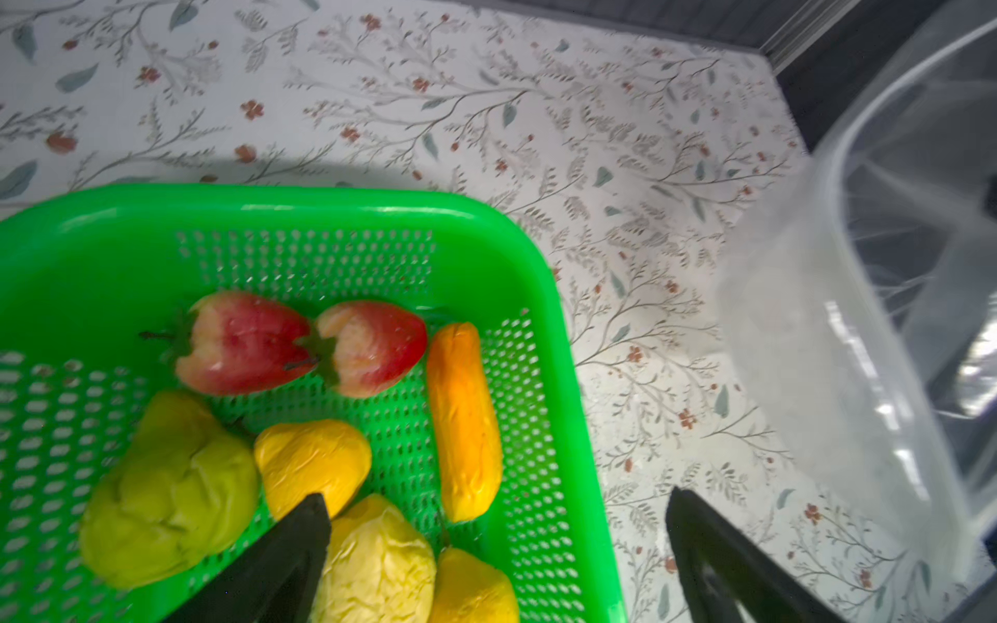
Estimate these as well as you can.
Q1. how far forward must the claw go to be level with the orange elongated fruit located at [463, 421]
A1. About 0.113m

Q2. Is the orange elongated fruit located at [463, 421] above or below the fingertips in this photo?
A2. Above

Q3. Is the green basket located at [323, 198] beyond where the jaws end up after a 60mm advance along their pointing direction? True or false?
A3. True

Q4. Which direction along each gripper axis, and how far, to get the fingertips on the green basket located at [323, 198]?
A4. 0.090m to the left; 0.055m up; 0.130m forward

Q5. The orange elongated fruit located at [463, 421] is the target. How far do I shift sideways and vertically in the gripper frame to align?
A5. 0.021m to the left; 0.075m down

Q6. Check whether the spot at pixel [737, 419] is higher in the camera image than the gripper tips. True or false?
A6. True

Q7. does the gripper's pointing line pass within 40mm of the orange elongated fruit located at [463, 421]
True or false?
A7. False

